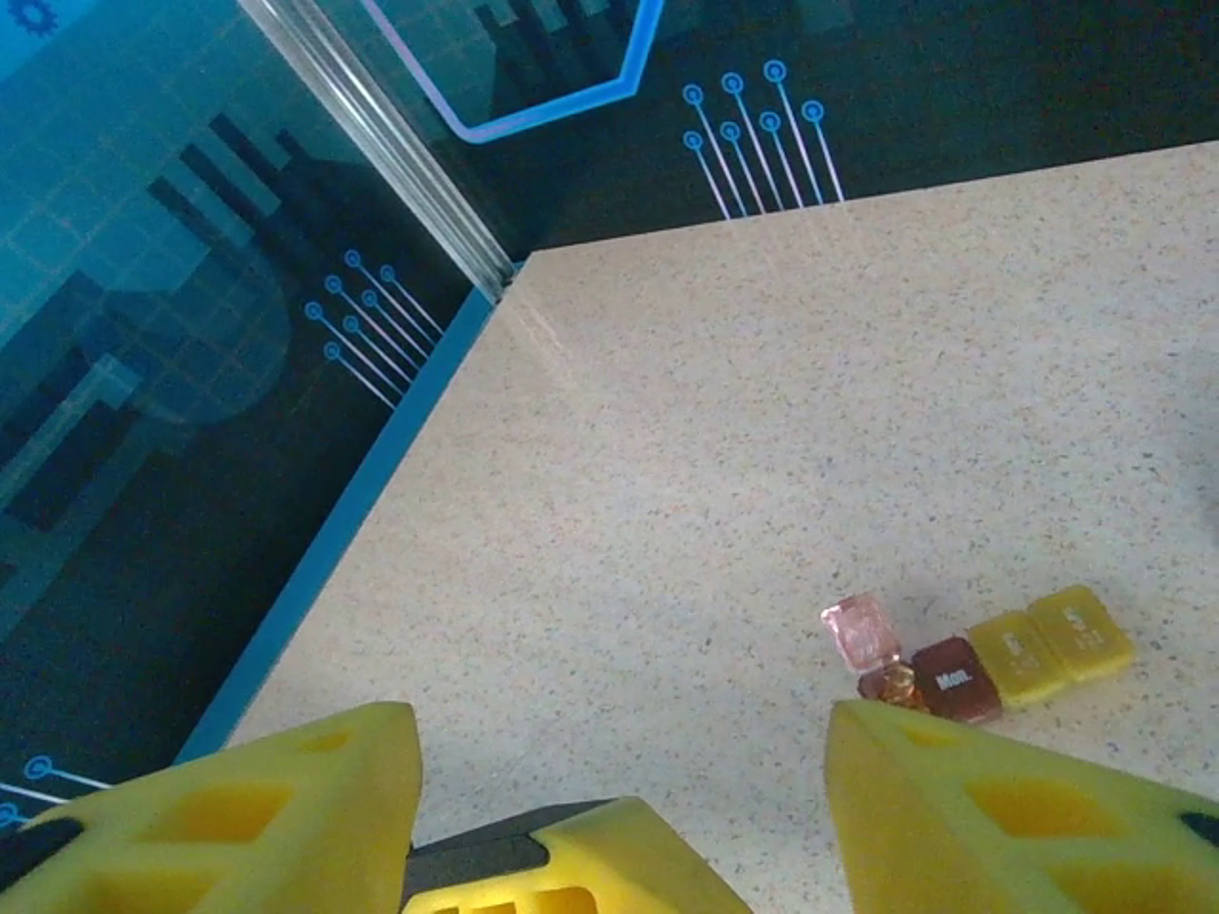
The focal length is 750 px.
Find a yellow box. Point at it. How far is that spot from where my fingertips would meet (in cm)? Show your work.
Where the fingertips would meet: pixel (623, 741), depth ≈ 9.3 cm
Yellow box: pixel (1021, 665), depth ≈ 33.5 cm
Ahead = object depth - fingertip depth = 33.5 - 9.3 = 24.2 cm
Right of the fingertips ≈ 18.4 cm
Down from the fingertips ≈ 5.6 cm
Straight-line distance = sqrt(ahead^2 + right^2 + down^2) = sqrt(24.2^2 + 18.4^2 + 5.6^2) = 30.9 cm
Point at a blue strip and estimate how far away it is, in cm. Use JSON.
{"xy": [366, 486], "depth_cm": 76.5}
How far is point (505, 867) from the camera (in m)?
0.127
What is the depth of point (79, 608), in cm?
59.3
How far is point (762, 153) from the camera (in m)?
0.631
